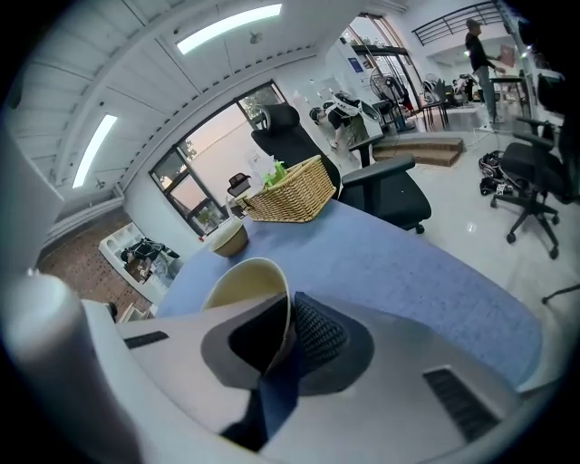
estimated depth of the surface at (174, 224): 2714 mm
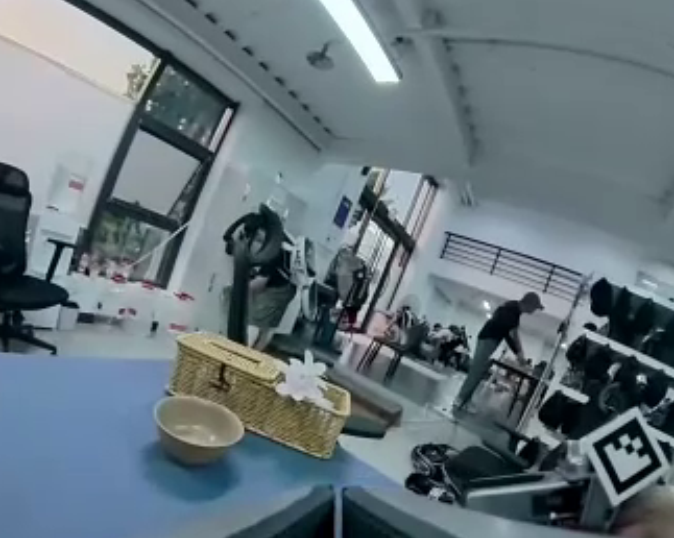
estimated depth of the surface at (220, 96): 3130 mm
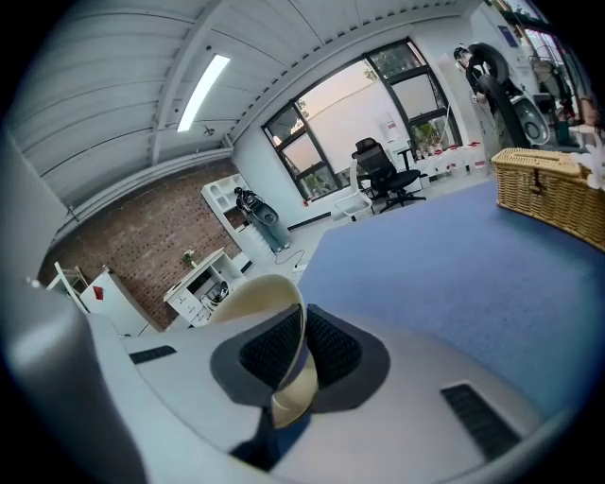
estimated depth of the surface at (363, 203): 1516 mm
